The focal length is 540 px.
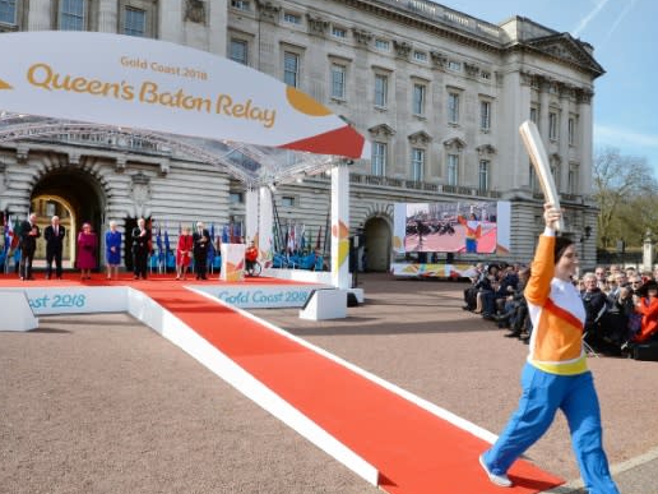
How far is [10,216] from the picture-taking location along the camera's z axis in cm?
2255

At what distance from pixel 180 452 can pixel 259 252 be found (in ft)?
46.3

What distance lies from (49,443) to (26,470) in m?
0.53

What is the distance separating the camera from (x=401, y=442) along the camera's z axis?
4.74m

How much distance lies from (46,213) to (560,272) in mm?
52304

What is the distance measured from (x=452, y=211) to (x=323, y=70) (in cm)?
1285

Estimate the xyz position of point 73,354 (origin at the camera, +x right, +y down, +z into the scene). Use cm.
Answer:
(-366, 153, 742)

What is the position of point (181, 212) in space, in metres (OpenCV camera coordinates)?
(-7.37, -1.72, 26.29)

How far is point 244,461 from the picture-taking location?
13.8 feet

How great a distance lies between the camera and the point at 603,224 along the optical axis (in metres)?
58.0

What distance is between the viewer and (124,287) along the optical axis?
11.9 m

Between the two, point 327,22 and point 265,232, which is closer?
point 265,232

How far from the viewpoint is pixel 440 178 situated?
42.1 meters

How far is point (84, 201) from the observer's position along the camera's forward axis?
28.7 metres

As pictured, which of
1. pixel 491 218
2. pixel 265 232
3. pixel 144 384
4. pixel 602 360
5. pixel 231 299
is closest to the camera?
pixel 144 384

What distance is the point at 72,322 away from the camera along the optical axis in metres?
10.1

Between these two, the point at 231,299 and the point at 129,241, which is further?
the point at 129,241

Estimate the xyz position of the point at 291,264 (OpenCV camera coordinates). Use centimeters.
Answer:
(-177, 81, 2468)

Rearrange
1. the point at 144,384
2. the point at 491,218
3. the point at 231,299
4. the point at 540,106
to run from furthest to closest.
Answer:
the point at 540,106
the point at 491,218
the point at 231,299
the point at 144,384

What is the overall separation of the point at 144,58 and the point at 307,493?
9.99 m

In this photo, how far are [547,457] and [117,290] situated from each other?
965 centimetres

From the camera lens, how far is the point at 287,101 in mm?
12772

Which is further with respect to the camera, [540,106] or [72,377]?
[540,106]
